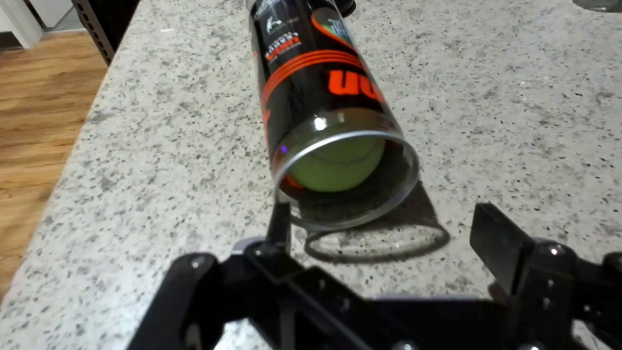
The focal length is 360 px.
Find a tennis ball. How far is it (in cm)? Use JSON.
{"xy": [333, 169], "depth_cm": 18.2}
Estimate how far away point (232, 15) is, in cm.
38.5
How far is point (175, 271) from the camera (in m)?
0.10
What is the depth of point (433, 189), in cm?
22.4
